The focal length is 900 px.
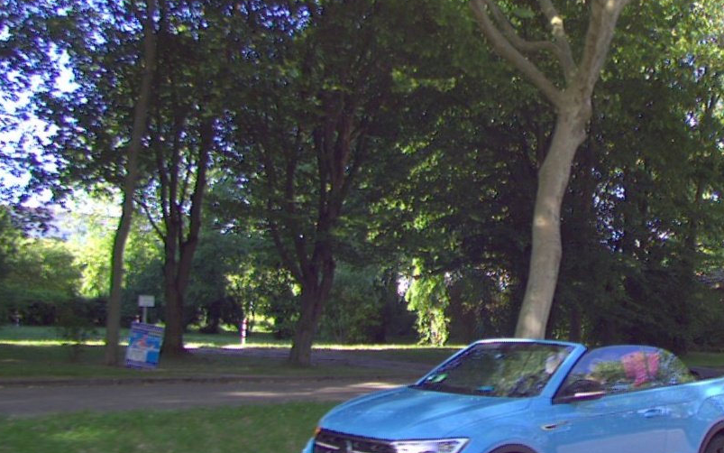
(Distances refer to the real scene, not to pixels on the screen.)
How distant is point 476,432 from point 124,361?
13146mm

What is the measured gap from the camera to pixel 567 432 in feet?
20.4

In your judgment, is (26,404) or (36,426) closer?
(36,426)

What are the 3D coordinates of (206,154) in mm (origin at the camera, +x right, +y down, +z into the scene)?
(-3651, -1588, 22027)

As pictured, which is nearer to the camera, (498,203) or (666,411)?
(666,411)

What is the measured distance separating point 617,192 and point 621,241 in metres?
2.27

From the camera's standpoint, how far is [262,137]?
1981cm

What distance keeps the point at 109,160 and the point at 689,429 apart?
1797 cm

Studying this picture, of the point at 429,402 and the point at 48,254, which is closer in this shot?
the point at 429,402

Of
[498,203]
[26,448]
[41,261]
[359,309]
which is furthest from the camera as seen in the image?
[41,261]

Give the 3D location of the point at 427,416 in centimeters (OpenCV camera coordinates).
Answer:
(45, 123, 596)

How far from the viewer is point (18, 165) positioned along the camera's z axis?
83.8 ft

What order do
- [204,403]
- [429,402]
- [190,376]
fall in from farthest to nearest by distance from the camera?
1. [190,376]
2. [204,403]
3. [429,402]

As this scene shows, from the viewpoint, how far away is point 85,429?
932cm

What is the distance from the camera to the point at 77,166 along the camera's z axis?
22598mm

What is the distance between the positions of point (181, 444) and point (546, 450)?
4.30 metres

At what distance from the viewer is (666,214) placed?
27.9m

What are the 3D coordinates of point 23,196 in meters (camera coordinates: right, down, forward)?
(-8.05, -0.64, 22.49)

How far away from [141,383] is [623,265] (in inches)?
614

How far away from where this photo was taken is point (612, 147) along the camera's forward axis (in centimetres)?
2759

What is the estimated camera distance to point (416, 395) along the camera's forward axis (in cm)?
672

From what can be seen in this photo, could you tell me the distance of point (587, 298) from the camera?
2314cm

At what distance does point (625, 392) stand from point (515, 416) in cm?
120
